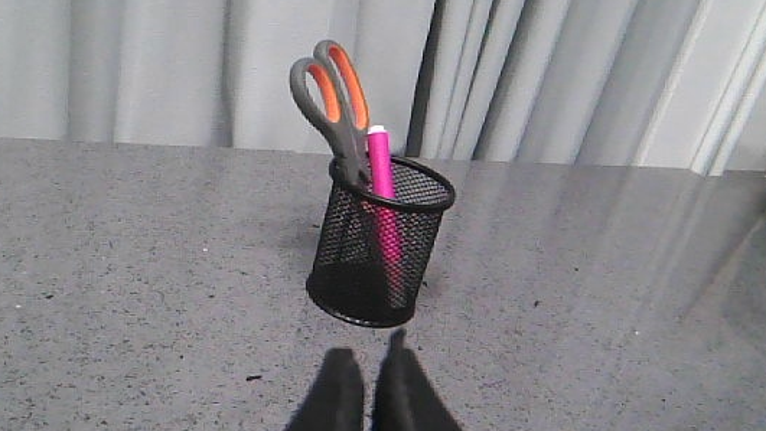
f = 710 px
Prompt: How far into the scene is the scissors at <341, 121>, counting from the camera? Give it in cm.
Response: ~47.4 cm.

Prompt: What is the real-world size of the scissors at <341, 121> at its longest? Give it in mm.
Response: ~85 mm.

